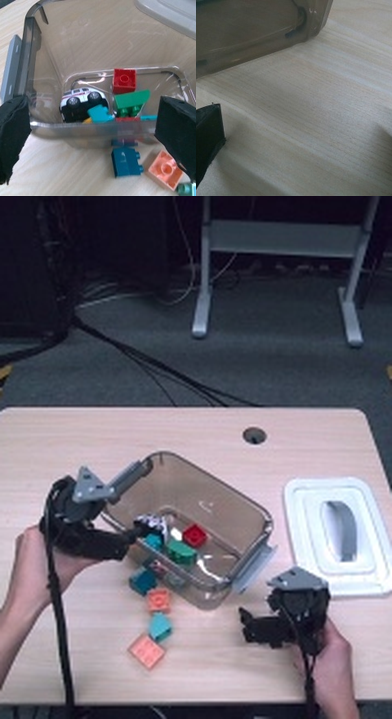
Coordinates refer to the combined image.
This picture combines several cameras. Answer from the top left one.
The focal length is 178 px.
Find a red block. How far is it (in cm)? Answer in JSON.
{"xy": [124, 81], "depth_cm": 26.4}
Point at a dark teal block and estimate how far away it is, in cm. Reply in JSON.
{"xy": [126, 162], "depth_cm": 20.1}
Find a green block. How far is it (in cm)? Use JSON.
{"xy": [131, 101], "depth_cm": 23.2}
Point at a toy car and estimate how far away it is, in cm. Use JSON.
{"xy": [81, 101], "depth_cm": 22.7}
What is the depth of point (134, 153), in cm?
21.8
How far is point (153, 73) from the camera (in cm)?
29.0
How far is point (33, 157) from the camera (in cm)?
24.3
